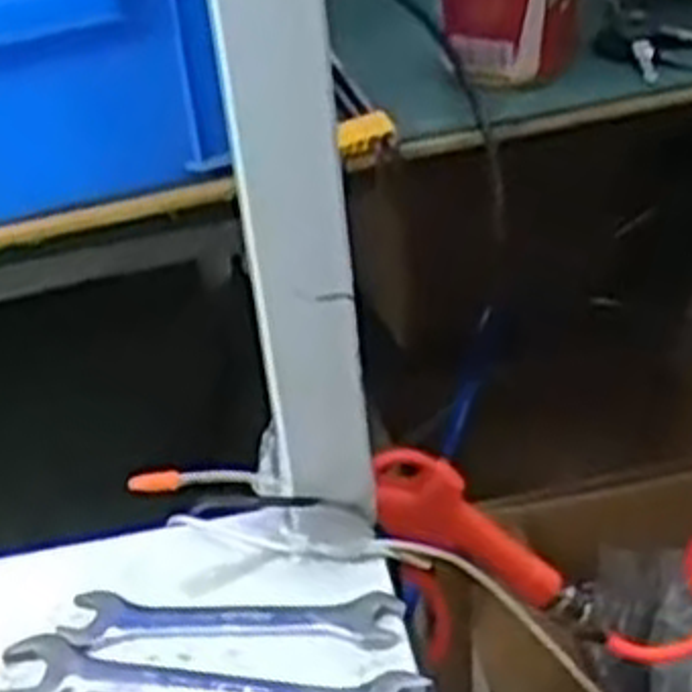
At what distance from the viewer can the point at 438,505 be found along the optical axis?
715 mm

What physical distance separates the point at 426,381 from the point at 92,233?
783 mm

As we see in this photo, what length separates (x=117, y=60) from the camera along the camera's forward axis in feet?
2.063

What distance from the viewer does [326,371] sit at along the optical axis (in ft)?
1.984

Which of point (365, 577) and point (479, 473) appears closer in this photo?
point (365, 577)

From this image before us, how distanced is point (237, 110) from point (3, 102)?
0.156 m

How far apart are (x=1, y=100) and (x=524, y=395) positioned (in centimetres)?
66.2

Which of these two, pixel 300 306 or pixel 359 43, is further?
pixel 359 43

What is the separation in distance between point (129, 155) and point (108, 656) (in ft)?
0.784

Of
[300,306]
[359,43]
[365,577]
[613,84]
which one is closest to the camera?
[300,306]

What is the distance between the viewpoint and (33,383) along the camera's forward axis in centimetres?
162.3

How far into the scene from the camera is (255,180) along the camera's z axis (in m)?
0.547

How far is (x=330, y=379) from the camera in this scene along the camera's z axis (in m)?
0.608

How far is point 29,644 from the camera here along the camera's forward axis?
625mm

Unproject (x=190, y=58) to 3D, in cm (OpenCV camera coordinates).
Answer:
(-7.1, -13.1, 64.1)

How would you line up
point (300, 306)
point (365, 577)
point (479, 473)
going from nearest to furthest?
point (300, 306) → point (365, 577) → point (479, 473)

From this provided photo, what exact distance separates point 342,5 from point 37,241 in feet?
0.786

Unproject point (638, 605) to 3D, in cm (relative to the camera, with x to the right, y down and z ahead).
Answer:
(23.7, 21.1, 110.7)

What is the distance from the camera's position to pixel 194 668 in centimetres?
62.1

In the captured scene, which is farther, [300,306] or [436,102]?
[436,102]

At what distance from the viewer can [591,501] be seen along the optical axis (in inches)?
44.74

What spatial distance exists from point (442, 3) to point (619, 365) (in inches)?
19.73

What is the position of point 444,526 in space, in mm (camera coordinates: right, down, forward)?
(52, 95, 723)
